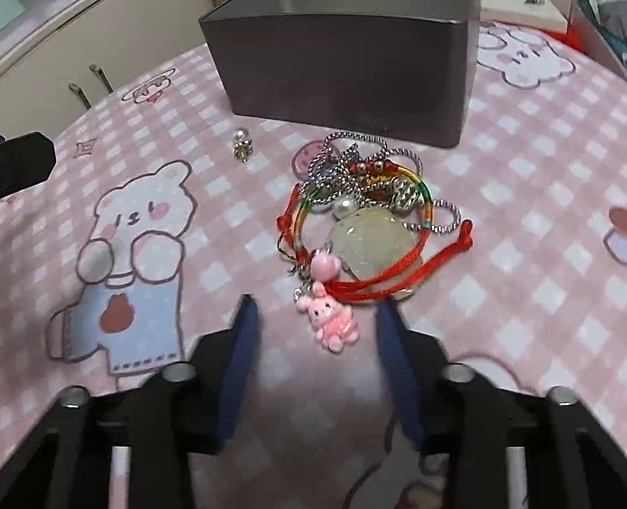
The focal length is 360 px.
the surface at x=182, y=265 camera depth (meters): 0.157
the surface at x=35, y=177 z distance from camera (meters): 0.099
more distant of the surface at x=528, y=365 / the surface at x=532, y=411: surface at x=528, y=365
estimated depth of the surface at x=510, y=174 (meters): 0.151
